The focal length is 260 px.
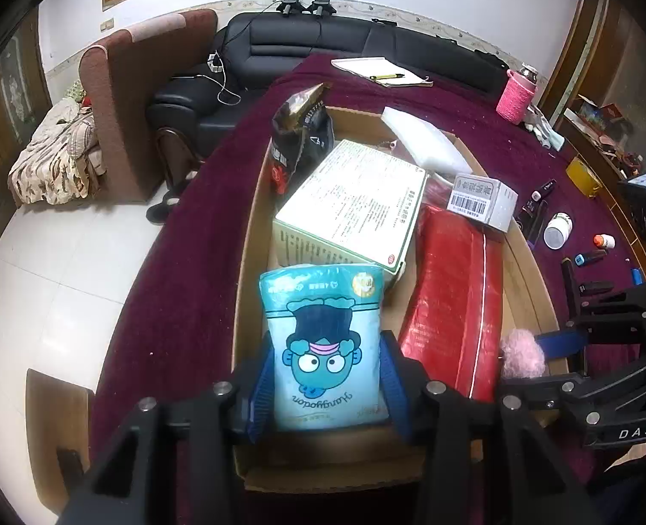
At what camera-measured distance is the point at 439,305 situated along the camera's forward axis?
137 millimetres

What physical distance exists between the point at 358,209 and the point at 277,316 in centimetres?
7.5

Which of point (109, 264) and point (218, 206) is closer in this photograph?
point (218, 206)

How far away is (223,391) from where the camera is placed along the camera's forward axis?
0.243 feet

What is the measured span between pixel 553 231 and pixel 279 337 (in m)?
0.319

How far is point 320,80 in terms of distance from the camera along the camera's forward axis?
0.382 meters

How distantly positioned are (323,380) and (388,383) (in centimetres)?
2.6

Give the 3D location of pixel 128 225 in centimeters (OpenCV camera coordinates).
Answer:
(-101.7, -19.9, 108.7)

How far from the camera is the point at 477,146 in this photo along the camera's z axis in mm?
339

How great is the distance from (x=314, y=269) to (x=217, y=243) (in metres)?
0.092

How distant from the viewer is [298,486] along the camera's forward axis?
0.074 meters

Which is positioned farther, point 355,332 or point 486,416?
point 355,332

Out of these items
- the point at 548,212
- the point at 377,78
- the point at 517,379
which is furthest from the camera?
the point at 377,78

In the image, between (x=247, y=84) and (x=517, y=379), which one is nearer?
(x=517, y=379)

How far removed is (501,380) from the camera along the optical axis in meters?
0.112

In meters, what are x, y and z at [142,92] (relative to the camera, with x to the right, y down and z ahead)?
(-0.814, -0.766, 0.783)

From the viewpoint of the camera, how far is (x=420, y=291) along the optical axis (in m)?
0.142

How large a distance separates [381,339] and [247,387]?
59 millimetres

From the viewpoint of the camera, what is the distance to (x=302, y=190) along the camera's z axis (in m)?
0.147

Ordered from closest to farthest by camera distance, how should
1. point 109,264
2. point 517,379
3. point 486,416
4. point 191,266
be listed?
1. point 486,416
2. point 517,379
3. point 191,266
4. point 109,264

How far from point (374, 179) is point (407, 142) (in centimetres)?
6.5

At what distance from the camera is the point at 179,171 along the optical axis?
1.163 m

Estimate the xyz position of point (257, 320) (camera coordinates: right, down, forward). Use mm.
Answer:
(-34, 30, 132)
